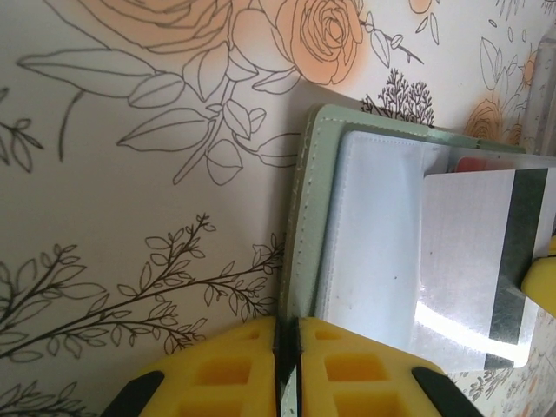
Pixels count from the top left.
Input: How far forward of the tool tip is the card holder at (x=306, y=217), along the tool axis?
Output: 0.3 inches
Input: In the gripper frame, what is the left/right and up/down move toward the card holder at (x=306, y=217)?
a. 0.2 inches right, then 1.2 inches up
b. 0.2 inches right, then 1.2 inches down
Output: a.
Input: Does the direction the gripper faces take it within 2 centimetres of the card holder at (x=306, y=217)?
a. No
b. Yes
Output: a.
